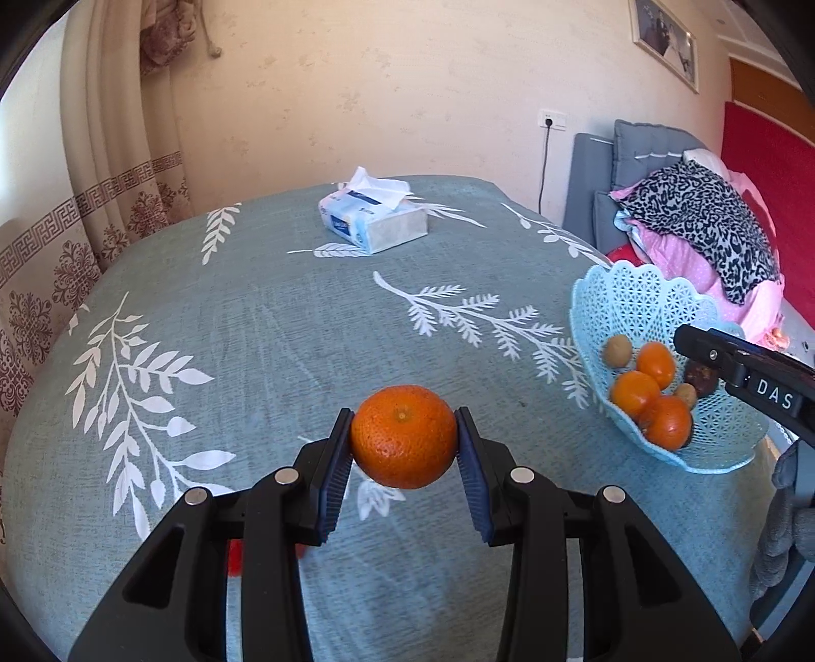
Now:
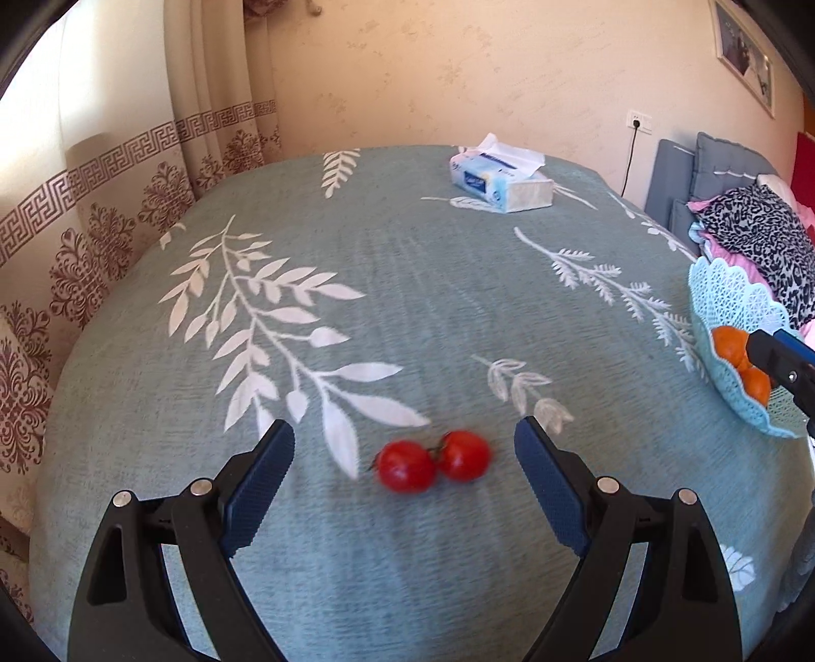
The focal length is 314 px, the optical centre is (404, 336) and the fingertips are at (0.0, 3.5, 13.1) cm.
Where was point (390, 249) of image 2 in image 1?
[243, 322]
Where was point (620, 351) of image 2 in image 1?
[480, 404]
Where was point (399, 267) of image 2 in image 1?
[247, 342]
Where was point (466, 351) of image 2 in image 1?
[294, 431]
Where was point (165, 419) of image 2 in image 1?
[77, 505]
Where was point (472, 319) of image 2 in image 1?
[305, 394]
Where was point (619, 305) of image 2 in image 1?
[488, 344]
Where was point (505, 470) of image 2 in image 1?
[323, 556]
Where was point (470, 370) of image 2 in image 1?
[294, 453]
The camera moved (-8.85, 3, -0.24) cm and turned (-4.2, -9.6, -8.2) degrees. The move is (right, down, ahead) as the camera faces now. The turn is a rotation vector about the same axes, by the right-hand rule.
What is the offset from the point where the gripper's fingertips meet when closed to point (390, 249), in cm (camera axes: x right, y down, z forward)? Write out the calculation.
Match in image 1: (243, 322)
Lens distortion: too large to triangulate
Estimated depth ≈ 29.4 cm
Right of the camera ≈ -1.3 cm
Down from the camera ≈ -8.3 cm
From the fingertips = (right, down, depth) - fingertips = (-1.3, -8.3, 29.4) - (0.0, 3.5, 13.1) = (-1.3, -11.8, 16.3) cm
Would closing now pinch that exact spot? no
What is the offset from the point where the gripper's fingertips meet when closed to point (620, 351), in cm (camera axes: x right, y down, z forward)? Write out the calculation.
Match in image 1: (480, 404)
Lens distortion: too large to triangulate
Estimated depth ≈ 20.2 cm
Right of the camera ≈ 16.8 cm
Down from the camera ≈ 1.1 cm
From the fingertips = (right, down, depth) - fingertips = (16.8, 1.1, 20.2) - (0.0, 3.5, 13.1) = (16.8, -2.4, 7.1) cm
Would closing now pinch that exact spot? no
